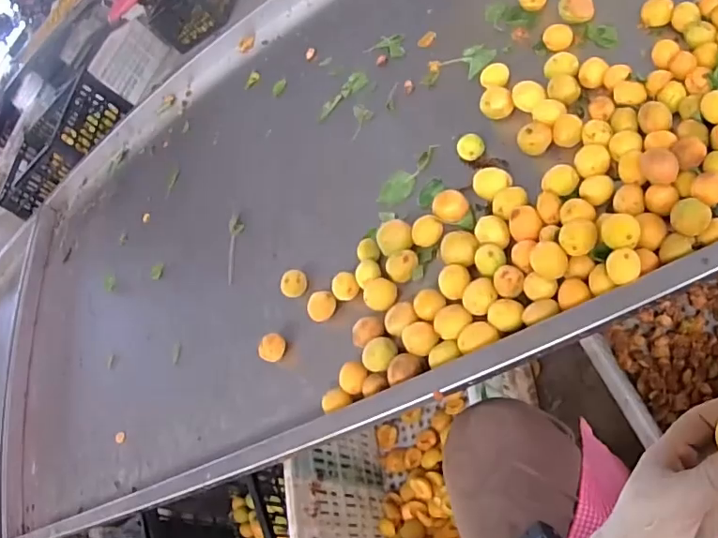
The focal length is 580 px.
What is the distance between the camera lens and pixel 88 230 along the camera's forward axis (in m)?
1.43

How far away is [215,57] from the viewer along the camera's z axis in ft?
4.55

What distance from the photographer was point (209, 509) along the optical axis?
1220mm

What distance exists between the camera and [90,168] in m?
1.61

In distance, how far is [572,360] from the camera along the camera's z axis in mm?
948

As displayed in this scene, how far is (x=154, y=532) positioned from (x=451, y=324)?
852 millimetres

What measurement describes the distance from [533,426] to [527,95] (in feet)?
1.33

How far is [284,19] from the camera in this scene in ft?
4.15

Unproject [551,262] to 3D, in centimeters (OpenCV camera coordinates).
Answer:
(19.0, -0.7, 55.0)

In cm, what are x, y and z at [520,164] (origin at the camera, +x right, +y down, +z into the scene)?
(19.7, -13.1, 69.0)

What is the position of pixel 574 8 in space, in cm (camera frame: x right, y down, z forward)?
(28.1, -37.4, 71.5)

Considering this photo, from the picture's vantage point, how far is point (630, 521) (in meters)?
0.28

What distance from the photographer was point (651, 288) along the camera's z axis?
0.47 metres

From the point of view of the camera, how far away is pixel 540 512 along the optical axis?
1.558 feet
